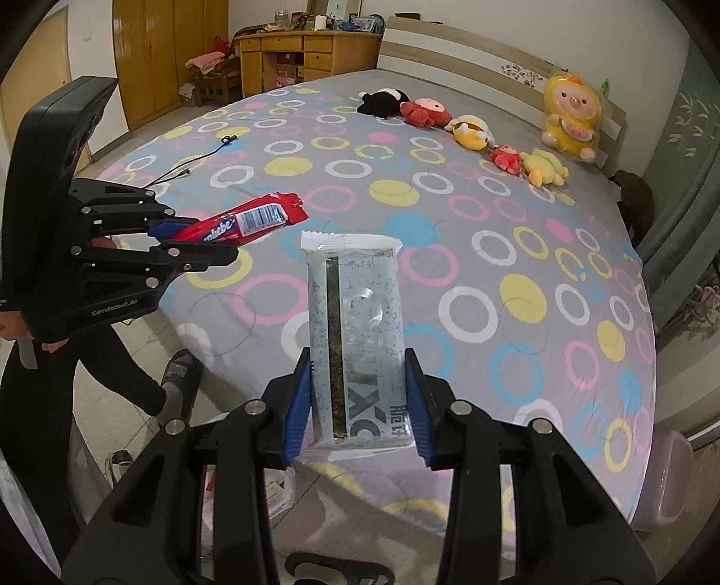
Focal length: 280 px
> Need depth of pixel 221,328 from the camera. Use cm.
Pixel 221,328 sits about 35.6 cm away.
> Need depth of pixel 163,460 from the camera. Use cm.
Pixel 163,460 sits about 5.0 cm away.
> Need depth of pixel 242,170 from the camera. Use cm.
Pixel 242,170 sits about 59.9 cm away.
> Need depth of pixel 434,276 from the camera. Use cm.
Pixel 434,276 sits about 46.0 cm away.
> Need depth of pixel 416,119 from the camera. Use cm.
Pixel 416,119 sits about 86.7 cm away.
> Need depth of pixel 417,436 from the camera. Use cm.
Pixel 417,436 sits about 8.1 cm away.
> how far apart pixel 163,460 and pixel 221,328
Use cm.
About 33.8 cm.
